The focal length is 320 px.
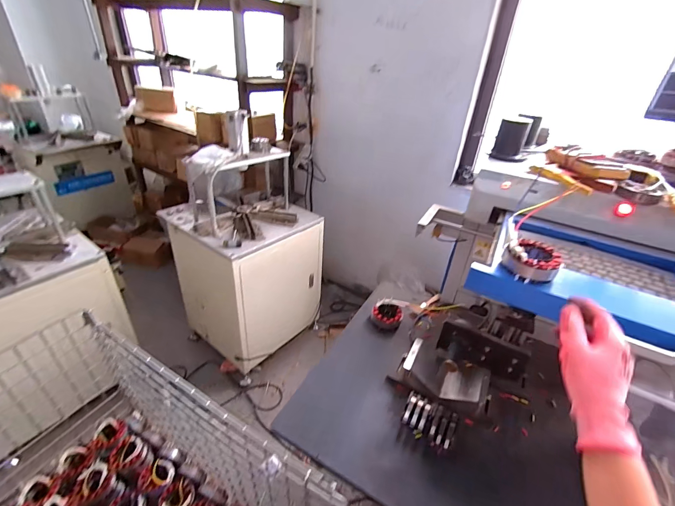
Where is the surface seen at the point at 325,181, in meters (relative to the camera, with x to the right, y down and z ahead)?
(-0.072, -0.450, 2.019)

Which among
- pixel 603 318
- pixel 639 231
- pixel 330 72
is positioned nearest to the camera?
pixel 603 318

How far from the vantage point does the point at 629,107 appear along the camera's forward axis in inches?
46.18

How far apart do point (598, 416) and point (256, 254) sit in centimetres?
117.0

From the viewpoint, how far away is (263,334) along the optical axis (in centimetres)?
156.1

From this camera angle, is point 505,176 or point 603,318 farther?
point 505,176

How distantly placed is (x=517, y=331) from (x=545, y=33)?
1.243 m

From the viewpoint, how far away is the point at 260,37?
1559 mm

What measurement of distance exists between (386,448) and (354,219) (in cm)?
157.1

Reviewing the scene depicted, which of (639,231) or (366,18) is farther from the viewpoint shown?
(366,18)

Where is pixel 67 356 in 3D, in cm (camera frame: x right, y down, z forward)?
(-70.9, 27.1, 86.4)

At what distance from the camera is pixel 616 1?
1.126 metres

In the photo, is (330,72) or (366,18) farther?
(330,72)

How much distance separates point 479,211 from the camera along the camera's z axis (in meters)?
0.790

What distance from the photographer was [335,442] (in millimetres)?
664

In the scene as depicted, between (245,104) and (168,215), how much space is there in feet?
2.220

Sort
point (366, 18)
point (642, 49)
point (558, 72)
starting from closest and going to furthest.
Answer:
point (642, 49)
point (558, 72)
point (366, 18)

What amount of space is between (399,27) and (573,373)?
5.179 ft

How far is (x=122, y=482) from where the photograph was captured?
92.3 cm

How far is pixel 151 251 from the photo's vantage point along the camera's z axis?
8.211ft

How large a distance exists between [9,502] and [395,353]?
3.443 ft

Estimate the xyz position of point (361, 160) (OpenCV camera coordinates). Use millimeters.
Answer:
(144, -554, 1912)

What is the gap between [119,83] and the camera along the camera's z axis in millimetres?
2226
